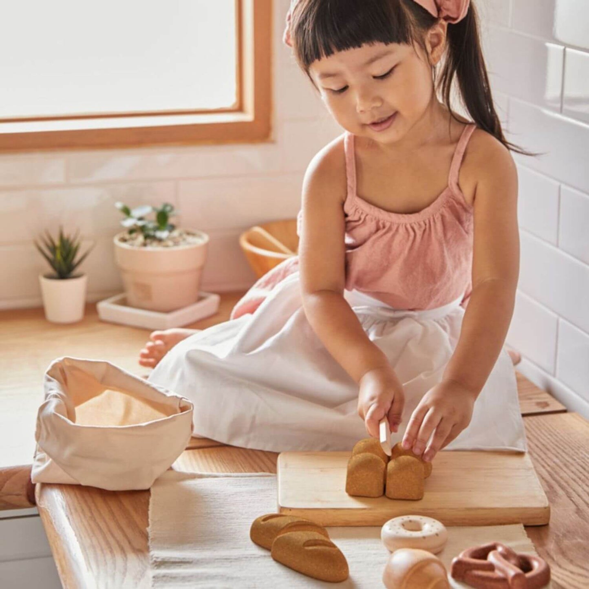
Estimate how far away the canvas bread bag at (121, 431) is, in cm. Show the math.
Opposite edges: (35, 425), (193, 425)
Actual size ≈ 14.0 cm
Apparent size = 193 - 35 = 158 px
Focal length ≈ 1740 px
Distance from the camera = focal length × actual size / apparent size = 1740 × 14.0 / 158 = 154.2 cm
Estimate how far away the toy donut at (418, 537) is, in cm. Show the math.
Opposite edges: (380, 532), (447, 535)
Actual size ≈ 5.6 cm
Apparent size = √((447 - 380)² + (535 - 532)²) = 67 px
Distance from the camera = focal length × actual size / apparent size = 1740 × 5.6 / 67 = 145.4 cm
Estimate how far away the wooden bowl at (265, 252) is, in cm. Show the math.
Opposite edges: (240, 247), (296, 219)
Actual size ≈ 7.4 cm
Apparent size = √((296 - 240)² + (247 - 219)²) = 63 px
Distance from the camera = focal length × actual size / apparent size = 1740 × 7.4 / 63 = 204.4 cm
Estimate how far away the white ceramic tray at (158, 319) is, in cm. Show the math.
Opposite edges: (96, 311), (218, 309)
Actual size ≈ 14.2 cm
Apparent size = √((218 - 96)² + (311 - 309)²) = 122 px
Distance from the camera = focal length × actual size / apparent size = 1740 × 14.2 / 122 = 202.5 cm
